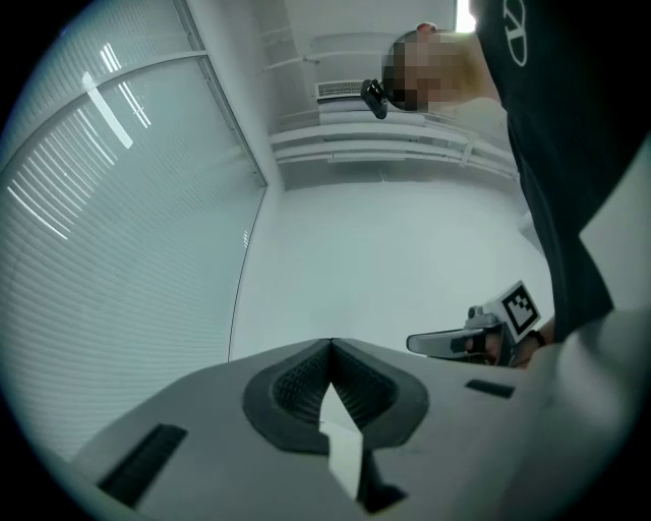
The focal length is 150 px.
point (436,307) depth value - 919mm.
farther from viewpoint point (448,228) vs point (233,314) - Point (448,228).
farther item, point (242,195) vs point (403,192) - Point (403,192).
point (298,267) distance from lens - 1180mm.
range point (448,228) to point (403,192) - 550mm.
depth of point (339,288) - 1070mm.
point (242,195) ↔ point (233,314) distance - 780mm.
